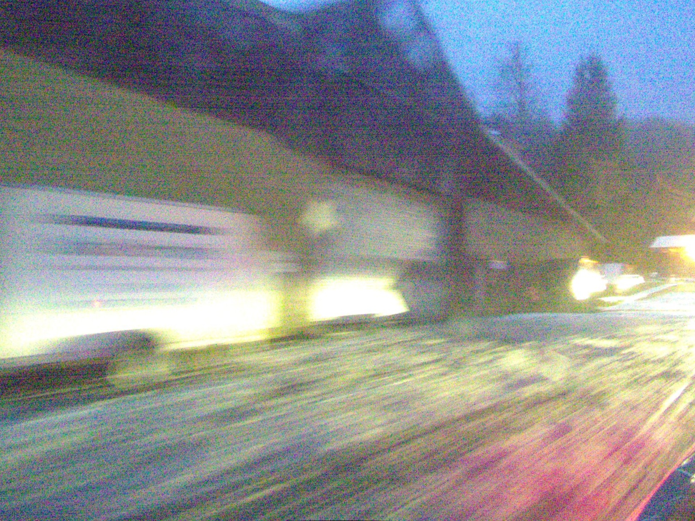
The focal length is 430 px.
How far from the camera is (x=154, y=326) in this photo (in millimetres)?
5462

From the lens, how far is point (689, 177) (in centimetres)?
3833

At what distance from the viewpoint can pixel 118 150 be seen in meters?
7.09

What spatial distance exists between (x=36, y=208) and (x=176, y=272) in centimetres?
169

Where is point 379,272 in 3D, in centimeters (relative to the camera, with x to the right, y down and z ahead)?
(94, 32, 1252)

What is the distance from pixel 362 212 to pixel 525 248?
372 inches

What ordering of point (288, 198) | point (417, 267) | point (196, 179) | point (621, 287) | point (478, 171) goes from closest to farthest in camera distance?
point (196, 179) → point (288, 198) → point (417, 267) → point (478, 171) → point (621, 287)

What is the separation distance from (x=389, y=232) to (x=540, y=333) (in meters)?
5.10

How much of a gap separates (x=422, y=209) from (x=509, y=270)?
544 cm

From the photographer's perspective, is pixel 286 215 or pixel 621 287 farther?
pixel 621 287

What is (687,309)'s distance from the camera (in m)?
13.0

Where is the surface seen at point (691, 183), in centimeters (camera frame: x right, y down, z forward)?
(2976, -647, 3755)

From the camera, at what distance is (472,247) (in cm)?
1527

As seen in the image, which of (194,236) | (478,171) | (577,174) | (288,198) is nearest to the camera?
(194,236)

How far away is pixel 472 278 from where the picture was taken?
1519cm

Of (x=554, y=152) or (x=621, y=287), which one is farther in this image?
(x=554, y=152)

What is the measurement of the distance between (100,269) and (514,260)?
51.6 feet

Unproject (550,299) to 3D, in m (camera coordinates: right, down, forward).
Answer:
(7.83, 1.46, 16.77)

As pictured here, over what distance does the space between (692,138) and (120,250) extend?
47.9 metres

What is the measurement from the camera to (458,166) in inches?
573

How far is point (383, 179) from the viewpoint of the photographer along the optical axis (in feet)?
41.6

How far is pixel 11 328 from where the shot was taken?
451cm

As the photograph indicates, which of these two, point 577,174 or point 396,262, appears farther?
point 577,174
